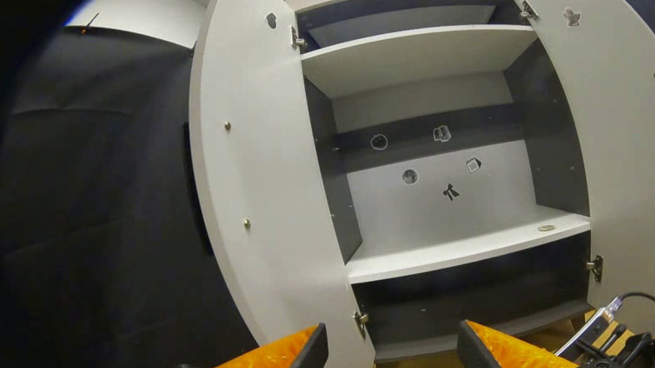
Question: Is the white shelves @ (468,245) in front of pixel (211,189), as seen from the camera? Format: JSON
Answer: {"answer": false}

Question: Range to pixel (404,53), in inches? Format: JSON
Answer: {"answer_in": 16.6}

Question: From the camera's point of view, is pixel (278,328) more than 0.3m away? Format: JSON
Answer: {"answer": false}

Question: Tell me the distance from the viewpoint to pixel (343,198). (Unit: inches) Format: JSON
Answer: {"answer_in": 20.6}

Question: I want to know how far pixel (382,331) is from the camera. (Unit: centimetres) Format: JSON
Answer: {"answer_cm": 42.3}

